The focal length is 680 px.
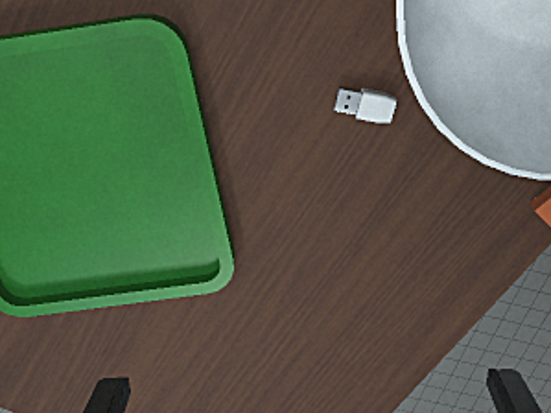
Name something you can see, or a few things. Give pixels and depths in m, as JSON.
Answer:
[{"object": "tray", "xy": [72, 163], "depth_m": 0.375}, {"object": "plug", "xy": [365, 104], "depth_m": 0.352}]

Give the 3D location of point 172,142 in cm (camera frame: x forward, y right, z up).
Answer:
(36.9, -5.5, 3.4)

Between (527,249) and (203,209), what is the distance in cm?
19.4

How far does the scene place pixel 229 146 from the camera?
0.373m

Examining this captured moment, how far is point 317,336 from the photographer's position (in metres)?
0.433

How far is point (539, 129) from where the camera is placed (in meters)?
0.340

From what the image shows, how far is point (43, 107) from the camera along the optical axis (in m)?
0.361

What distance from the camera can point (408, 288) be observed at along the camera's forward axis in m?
0.416

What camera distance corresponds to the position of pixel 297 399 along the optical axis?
0.459 meters

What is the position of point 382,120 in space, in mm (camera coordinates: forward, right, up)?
(356, 56, 45)

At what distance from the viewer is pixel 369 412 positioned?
1.522ft

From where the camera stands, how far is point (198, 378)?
0.450 meters
